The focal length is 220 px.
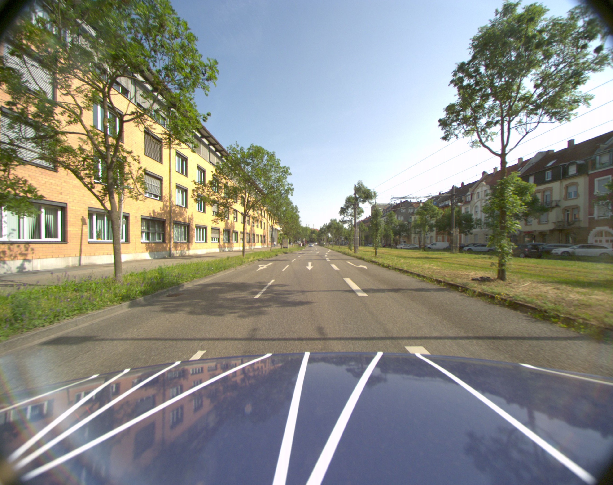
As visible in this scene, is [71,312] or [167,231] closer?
[71,312]

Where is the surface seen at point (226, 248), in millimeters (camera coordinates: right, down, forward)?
(-11953, 563, 31774)

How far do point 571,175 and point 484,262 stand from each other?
105 feet

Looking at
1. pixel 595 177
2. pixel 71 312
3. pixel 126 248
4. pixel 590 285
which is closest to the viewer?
pixel 71 312

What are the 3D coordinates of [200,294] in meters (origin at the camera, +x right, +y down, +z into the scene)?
(-3.64, 1.68, 7.29)

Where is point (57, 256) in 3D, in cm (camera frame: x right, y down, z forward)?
(-1236, 55, 1064)

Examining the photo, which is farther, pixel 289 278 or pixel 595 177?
pixel 595 177

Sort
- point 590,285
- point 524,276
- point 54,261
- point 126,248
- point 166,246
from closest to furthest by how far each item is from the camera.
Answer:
point 590,285 < point 524,276 < point 54,261 < point 126,248 < point 166,246

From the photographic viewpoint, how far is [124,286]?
6826 mm

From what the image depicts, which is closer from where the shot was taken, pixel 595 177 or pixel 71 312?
pixel 71 312

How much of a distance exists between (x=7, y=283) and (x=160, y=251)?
10.3 meters

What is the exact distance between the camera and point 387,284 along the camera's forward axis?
8141 millimetres

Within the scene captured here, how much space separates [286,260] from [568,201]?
139ft

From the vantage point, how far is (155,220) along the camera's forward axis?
1737 centimetres

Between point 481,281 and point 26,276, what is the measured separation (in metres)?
17.7

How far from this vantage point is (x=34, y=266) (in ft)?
32.0

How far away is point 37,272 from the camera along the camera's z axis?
9881mm

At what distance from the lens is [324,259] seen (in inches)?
789

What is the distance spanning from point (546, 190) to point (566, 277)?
39.0 metres

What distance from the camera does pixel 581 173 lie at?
97.2 feet

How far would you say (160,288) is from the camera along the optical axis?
7.18 m

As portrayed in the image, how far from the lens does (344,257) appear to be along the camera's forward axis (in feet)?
71.8

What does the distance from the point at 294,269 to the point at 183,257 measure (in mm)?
12336
